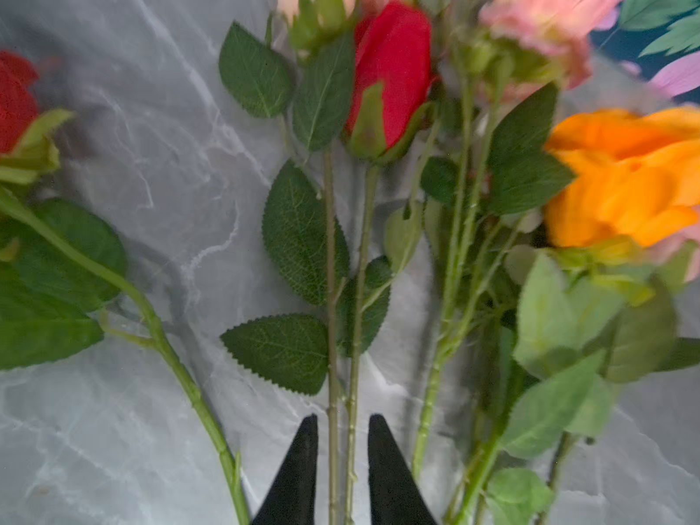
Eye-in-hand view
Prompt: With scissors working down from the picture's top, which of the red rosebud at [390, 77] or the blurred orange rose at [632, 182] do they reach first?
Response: the red rosebud

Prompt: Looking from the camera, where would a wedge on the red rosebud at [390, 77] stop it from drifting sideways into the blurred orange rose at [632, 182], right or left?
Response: right

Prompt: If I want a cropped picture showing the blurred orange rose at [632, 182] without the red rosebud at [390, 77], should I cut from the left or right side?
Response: left

